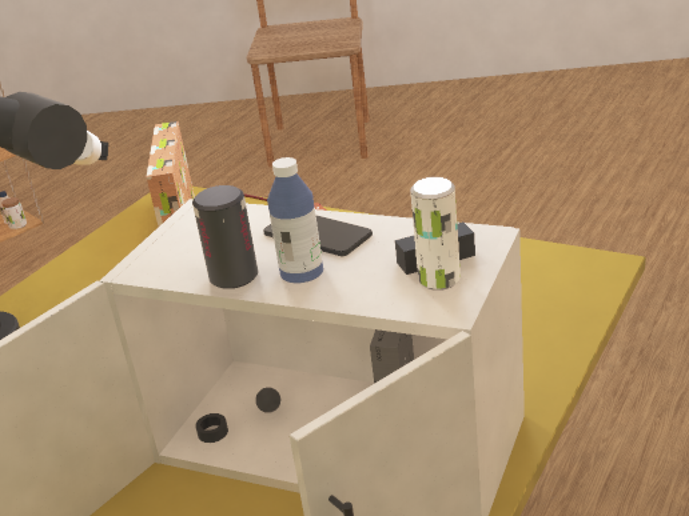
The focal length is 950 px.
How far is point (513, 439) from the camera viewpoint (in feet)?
4.579

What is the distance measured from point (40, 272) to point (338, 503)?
1.211 metres

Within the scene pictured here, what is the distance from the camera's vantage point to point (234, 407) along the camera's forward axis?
5.011 ft

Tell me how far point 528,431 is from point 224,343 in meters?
0.522

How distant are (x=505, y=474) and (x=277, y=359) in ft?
1.449

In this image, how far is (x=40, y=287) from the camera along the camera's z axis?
1.971 meters

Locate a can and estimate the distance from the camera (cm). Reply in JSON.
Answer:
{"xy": [226, 236], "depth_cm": 120.0}

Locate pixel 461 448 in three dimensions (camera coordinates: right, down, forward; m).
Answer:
(0.143, 0.233, 1.158)

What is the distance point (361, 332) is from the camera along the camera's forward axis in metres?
1.495

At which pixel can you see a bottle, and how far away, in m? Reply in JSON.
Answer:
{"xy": [294, 224], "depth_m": 1.192}

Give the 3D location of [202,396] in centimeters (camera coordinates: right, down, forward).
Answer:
(-23.1, 22.6, 155.2)

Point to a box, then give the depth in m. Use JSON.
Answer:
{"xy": [168, 172], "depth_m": 1.920}

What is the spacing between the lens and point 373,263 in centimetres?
125.7

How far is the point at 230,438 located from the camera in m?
1.464

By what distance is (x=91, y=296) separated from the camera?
4.211ft

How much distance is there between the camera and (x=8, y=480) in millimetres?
1245
